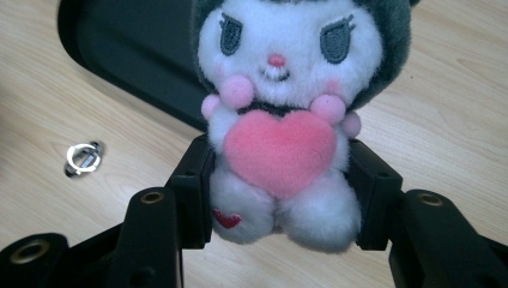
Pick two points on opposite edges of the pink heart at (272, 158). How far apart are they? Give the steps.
Real size: about 2.4 cm
Edge pixels: (258, 186), (297, 111)
Apparent size = sqrt((297 - 258)^2 + (186 - 111)^2) = 85 px
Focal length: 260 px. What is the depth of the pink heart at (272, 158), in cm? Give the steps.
Distance from the camera = focal length * real size / apparent size = 260 * 2.4 / 85 = 7.3 cm
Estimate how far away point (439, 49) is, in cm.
27.9
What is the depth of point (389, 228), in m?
0.07
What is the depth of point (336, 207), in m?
0.07
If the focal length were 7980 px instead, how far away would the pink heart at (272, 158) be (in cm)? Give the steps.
Distance from the camera = focal length * real size / apparent size = 7980 * 2.4 / 85 = 225.3 cm
